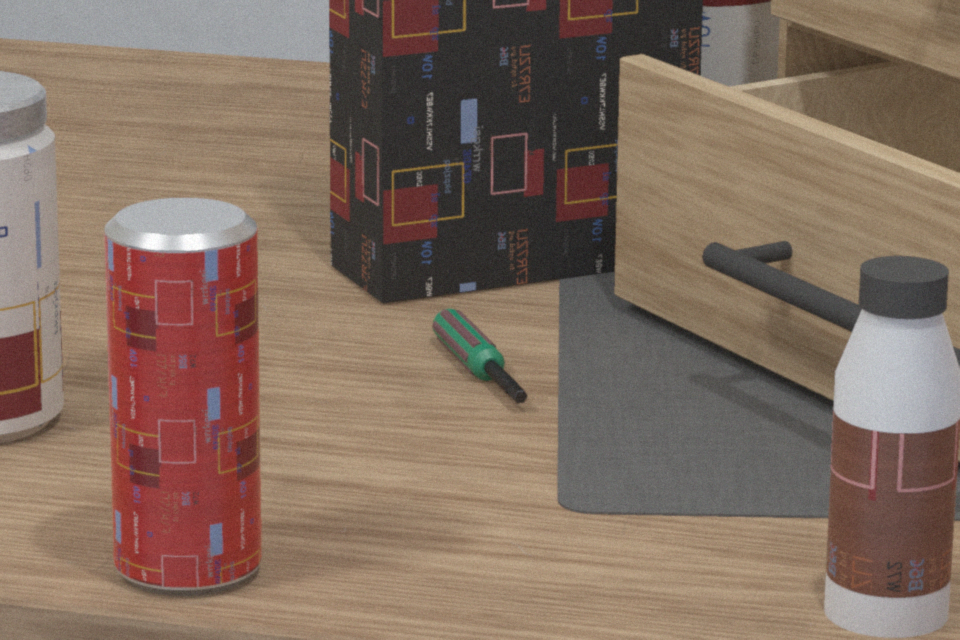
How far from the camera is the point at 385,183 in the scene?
1456mm

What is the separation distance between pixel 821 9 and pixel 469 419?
254mm

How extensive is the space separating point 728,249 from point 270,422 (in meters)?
0.198

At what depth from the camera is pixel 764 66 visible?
1.578 metres

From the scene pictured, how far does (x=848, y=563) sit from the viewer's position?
1.137 metres

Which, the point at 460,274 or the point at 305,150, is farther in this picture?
the point at 305,150

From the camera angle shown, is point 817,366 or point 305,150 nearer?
point 817,366

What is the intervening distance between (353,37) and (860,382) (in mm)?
421

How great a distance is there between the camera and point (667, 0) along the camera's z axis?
149.0 centimetres

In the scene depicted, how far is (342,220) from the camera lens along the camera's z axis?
1504 millimetres

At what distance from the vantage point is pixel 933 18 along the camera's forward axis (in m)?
1.373

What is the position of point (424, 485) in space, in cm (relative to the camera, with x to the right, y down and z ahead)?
(-2.1, 6.4, 127.0)

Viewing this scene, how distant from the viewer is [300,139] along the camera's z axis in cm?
173.6

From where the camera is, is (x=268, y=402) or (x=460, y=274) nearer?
(x=268, y=402)

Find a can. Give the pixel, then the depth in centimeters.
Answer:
[184,394], 113.8 centimeters

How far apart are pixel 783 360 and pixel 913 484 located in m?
0.248

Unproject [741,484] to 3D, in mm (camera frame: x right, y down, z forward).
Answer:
(101, 64, 1271)

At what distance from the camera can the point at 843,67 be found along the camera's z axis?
1.504m
